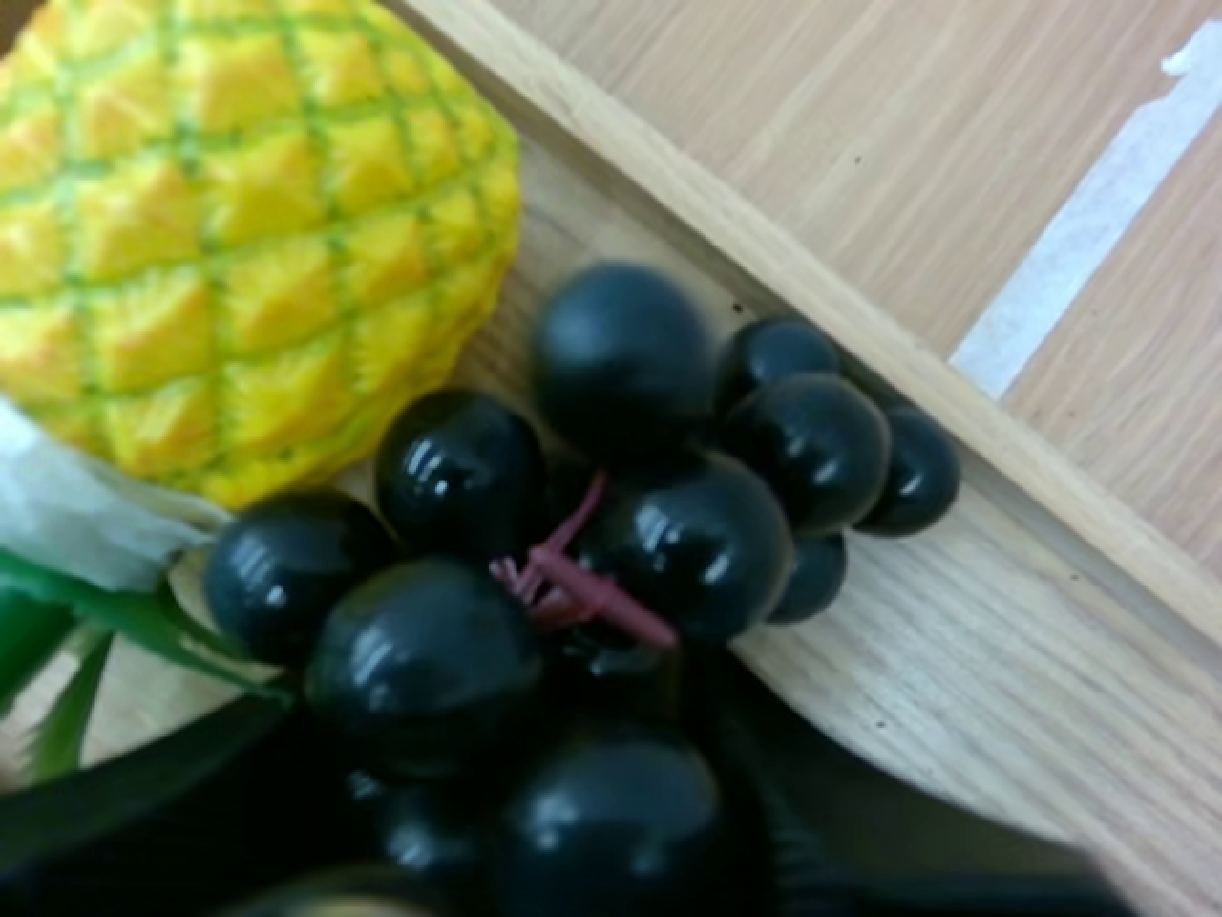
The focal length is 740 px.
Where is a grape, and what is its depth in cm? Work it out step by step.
Location: (688, 537)
Edges: (614, 479), (777, 596)
Span in pixels = sqrt((777 - 614)^2 + (596 - 479)^2) = 201 px
Actual span: about 2.3 cm
Distance = focal length * actual span / span in pixels = 740 * 2.3 / 201 = 8.5 cm
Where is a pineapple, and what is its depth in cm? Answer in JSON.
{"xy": [249, 230], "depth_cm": 7.7}
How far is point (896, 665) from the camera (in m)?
0.126
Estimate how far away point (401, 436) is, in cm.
8.6
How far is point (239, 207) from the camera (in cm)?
7.6
